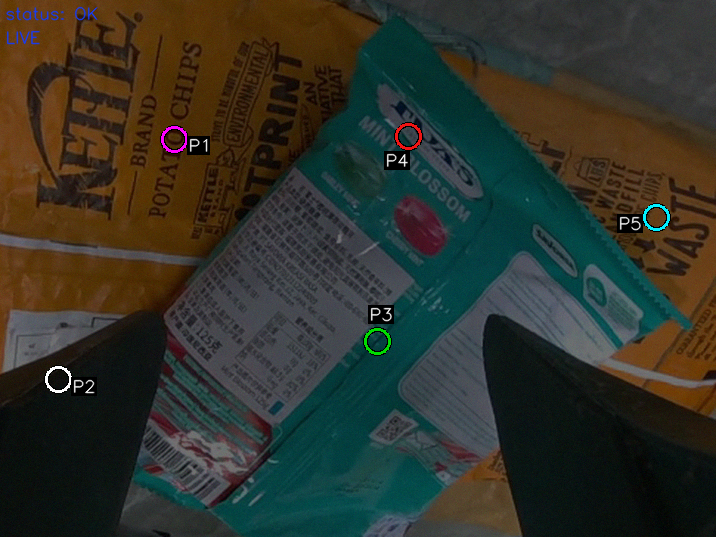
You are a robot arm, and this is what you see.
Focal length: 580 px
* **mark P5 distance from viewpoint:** 7 inches
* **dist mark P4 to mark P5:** 3 inches
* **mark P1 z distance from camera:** 6 inches
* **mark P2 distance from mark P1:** 3 inches
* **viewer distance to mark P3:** 7 inches
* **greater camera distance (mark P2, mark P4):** mark P4
